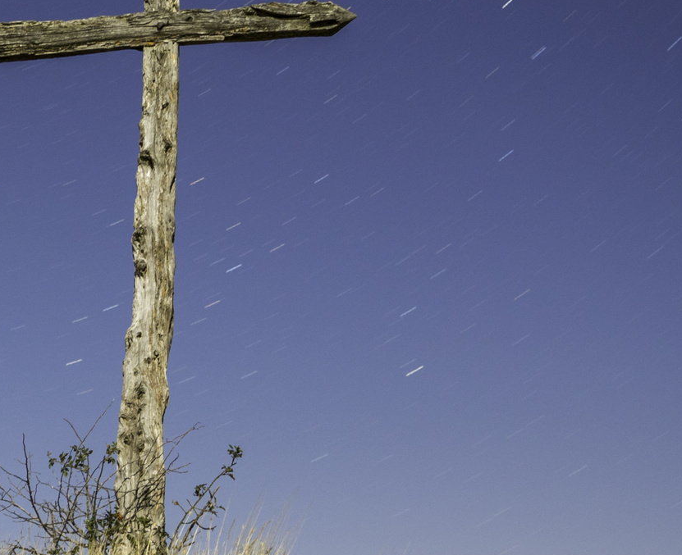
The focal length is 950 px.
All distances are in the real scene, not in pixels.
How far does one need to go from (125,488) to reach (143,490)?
145 millimetres

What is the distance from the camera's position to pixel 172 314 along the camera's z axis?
8092mm

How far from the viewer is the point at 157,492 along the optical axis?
7.61m

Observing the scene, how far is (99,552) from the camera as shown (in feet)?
22.8

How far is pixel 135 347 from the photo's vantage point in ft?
26.0

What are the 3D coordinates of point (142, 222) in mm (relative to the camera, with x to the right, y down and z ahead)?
(-1713, -477, 8174)

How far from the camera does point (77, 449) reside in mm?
7742

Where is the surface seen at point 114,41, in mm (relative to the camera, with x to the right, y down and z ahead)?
(-2094, -2186, 8697)

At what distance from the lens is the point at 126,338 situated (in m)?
7.98

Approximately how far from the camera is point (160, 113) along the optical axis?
8.37 m

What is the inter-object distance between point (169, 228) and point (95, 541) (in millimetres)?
2617

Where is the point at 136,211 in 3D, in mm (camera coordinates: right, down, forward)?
(-1775, -579, 8224)

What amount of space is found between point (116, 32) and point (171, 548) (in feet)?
15.1

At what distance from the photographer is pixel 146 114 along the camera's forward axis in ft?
27.5

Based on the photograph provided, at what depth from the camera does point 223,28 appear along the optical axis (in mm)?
8659
